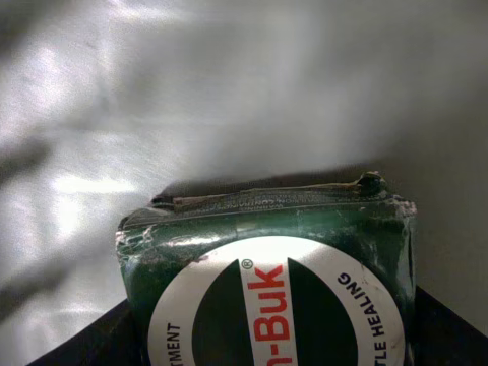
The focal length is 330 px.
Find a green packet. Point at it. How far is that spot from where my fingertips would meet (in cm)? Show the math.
Where the fingertips would meet: at (270, 300), depth ≈ 9.5 cm
Green packet: at (269, 283), depth ≈ 6.7 cm
Ahead = object depth - fingertip depth = 6.7 - 9.5 = -2.8 cm
Right of the fingertips ≈ 0.0 cm
Down from the fingertips ≈ -1.3 cm
Total distance = √(ahead² + right² + down²) = √((-2.8)² + 0.0² + (-1.3)²) = 3.1 cm
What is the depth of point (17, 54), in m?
0.076
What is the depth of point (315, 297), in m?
0.068
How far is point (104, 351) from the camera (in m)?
0.066
